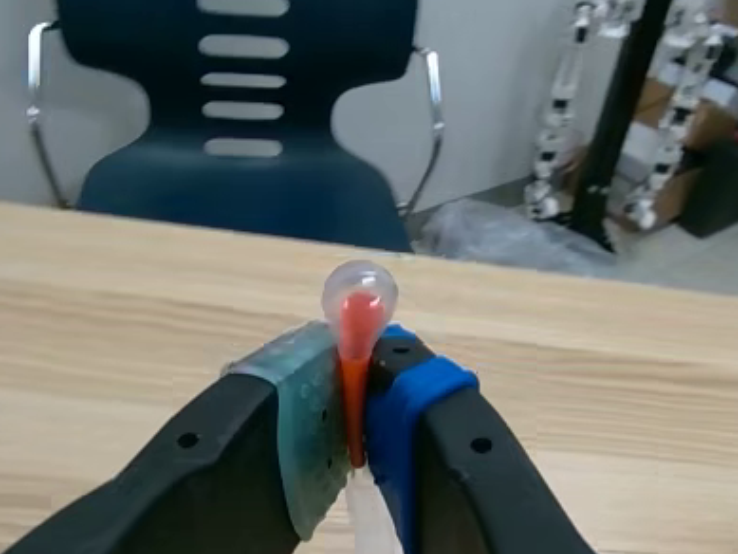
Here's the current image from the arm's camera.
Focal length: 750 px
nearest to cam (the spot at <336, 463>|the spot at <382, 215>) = spot at <336, 463>
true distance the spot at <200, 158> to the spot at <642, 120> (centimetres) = 130.5
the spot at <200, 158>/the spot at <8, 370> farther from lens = spot at <200, 158>
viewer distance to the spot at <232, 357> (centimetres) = 38.6
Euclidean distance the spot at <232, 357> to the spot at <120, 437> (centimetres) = 7.1
